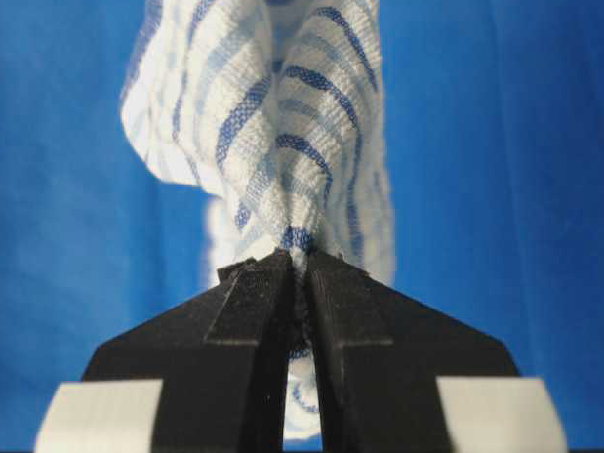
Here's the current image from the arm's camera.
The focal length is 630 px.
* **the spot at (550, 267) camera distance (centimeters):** 50
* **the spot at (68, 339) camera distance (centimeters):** 46
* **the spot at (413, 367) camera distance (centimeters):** 8
